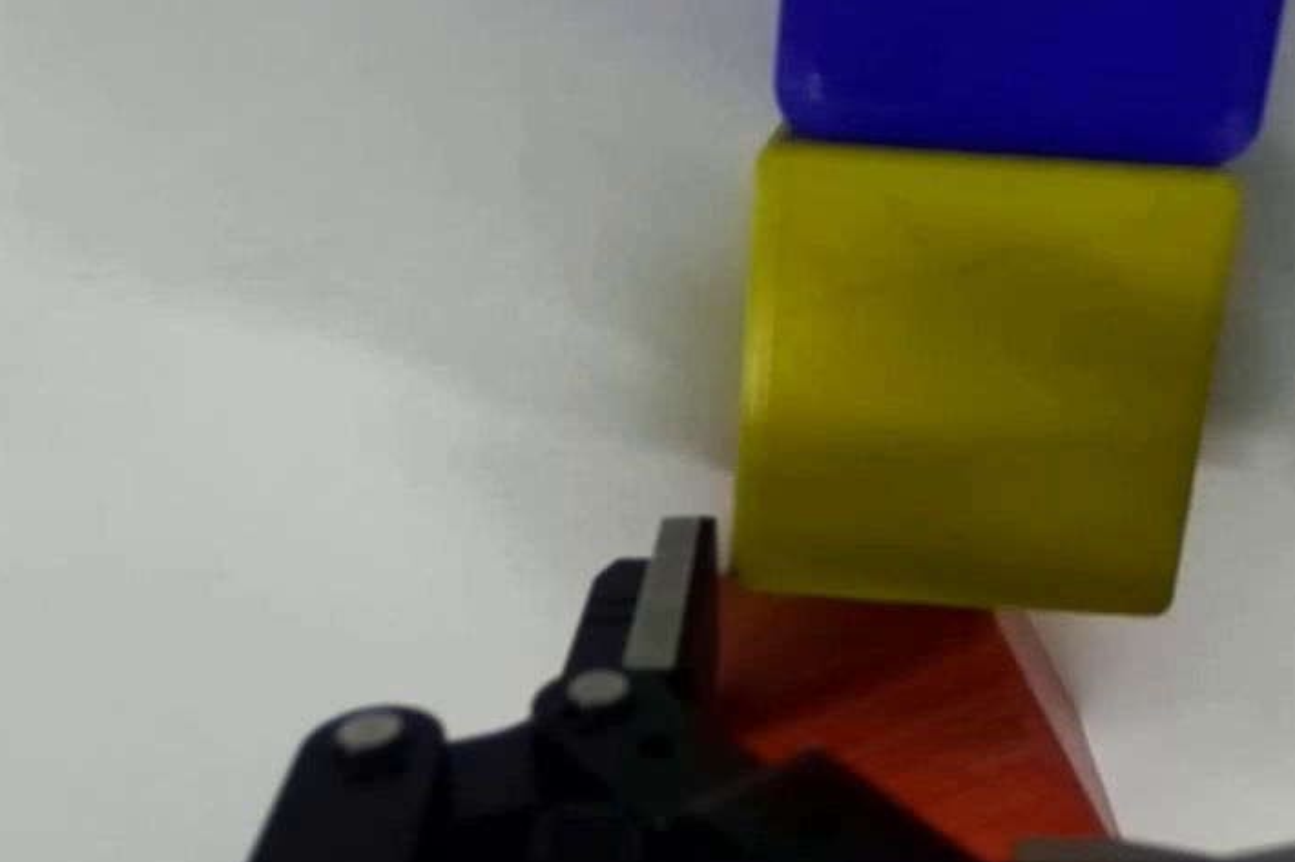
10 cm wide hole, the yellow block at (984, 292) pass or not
yes

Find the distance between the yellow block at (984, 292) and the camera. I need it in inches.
5.1 in

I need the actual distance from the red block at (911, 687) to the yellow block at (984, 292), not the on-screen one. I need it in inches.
2.0 in

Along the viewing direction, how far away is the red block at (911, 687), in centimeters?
14.8 cm

